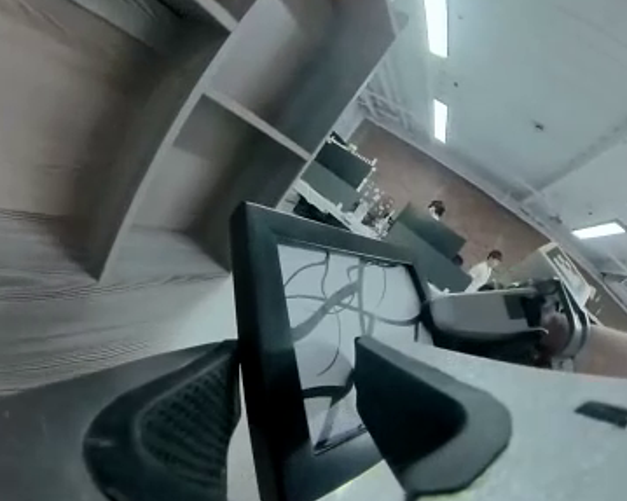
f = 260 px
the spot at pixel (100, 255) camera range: 0.282 m
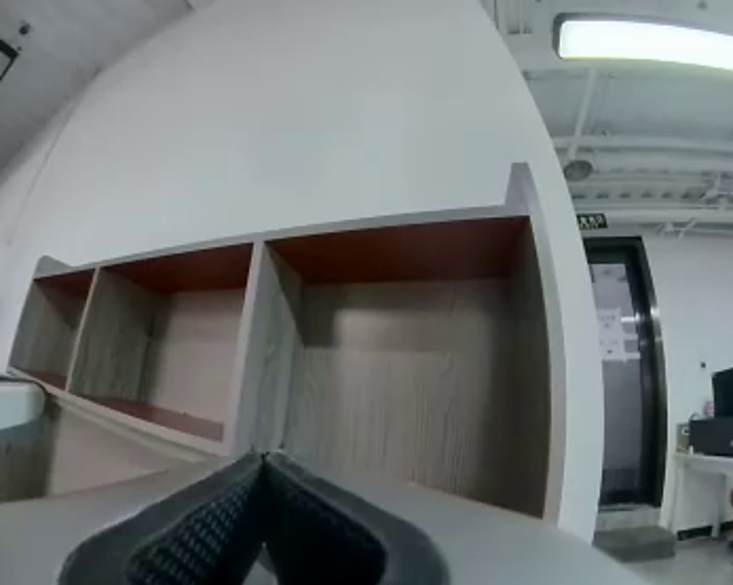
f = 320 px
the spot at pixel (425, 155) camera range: 0.466 m
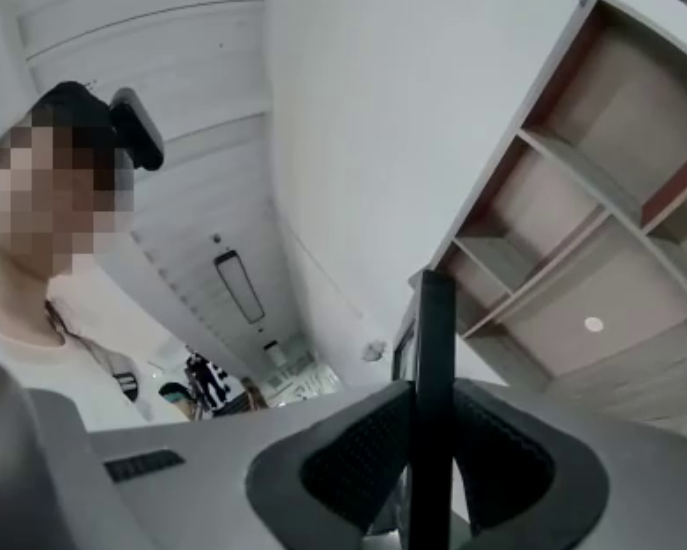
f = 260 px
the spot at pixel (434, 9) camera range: 0.482 m
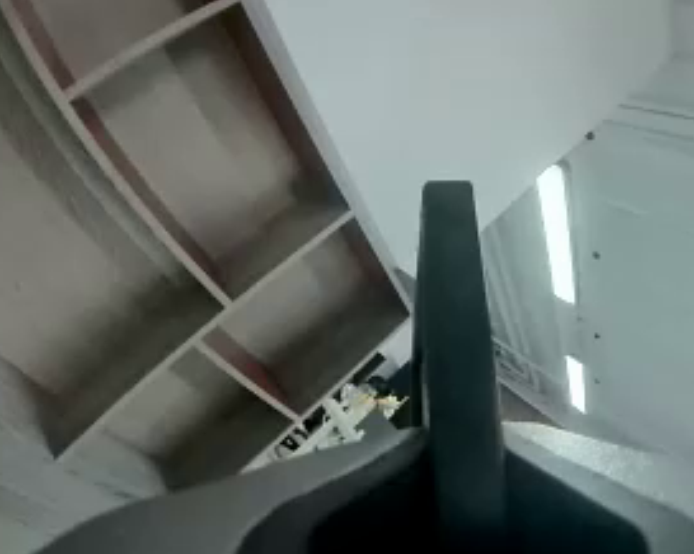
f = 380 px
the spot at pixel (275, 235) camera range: 0.619 m
